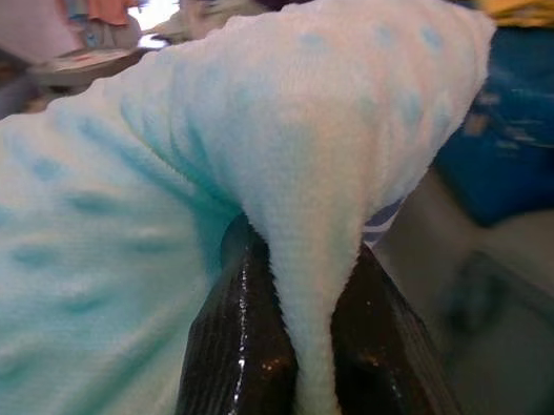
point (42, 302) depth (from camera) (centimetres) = 9.3
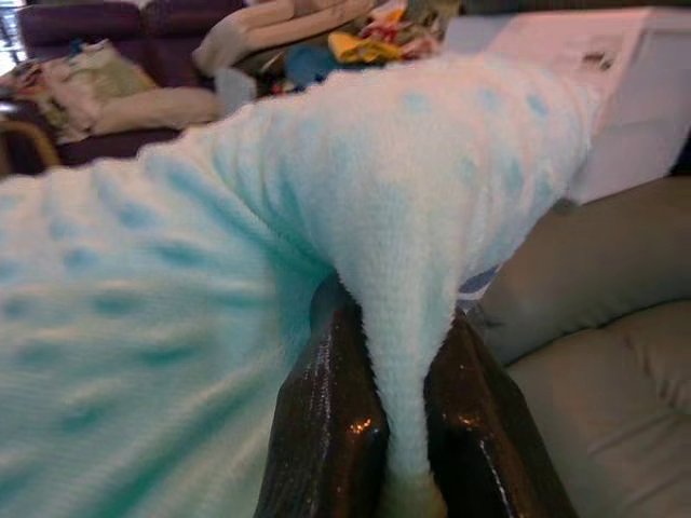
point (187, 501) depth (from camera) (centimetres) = 8.6
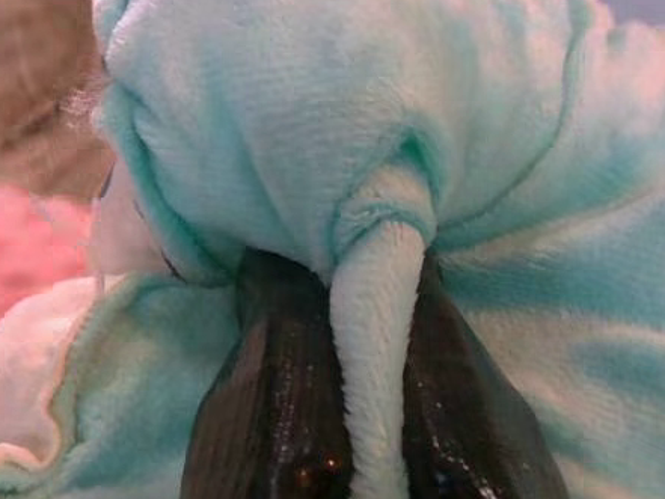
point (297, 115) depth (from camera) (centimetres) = 7.1
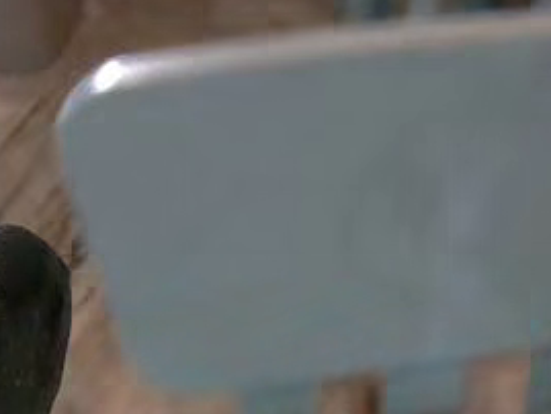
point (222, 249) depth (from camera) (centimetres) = 41.4
